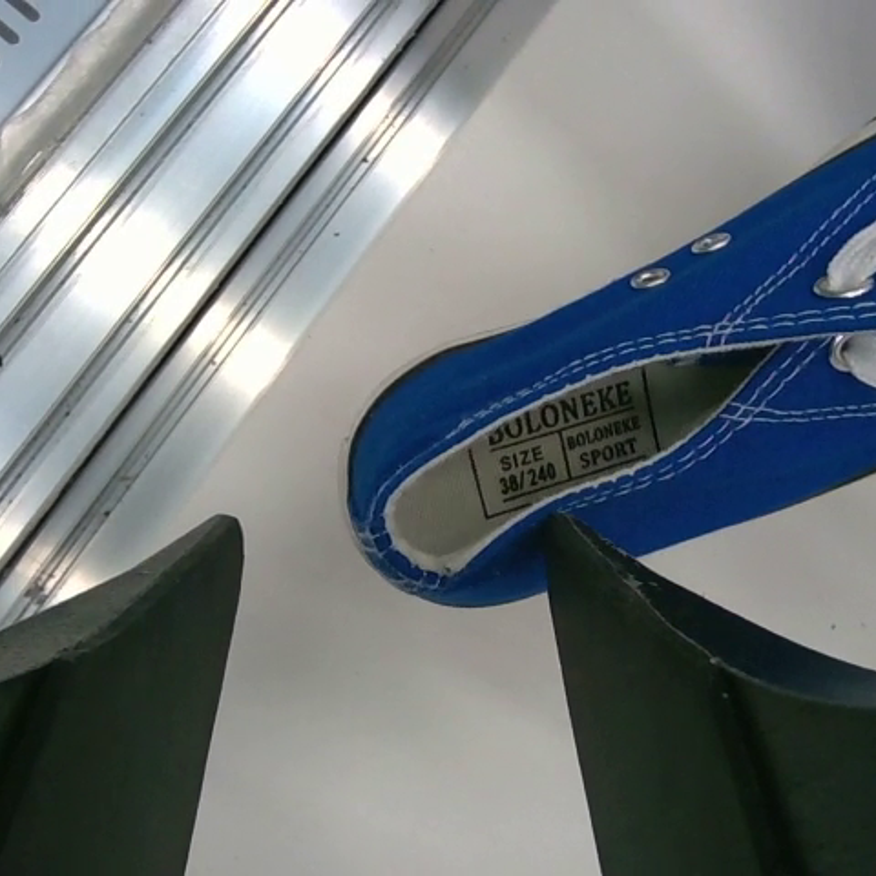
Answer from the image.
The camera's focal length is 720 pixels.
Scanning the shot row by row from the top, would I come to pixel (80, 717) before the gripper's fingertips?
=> No.
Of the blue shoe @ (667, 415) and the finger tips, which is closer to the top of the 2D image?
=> The blue shoe @ (667, 415).
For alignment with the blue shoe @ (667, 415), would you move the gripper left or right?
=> Right.
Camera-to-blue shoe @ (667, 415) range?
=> 16.1 cm.
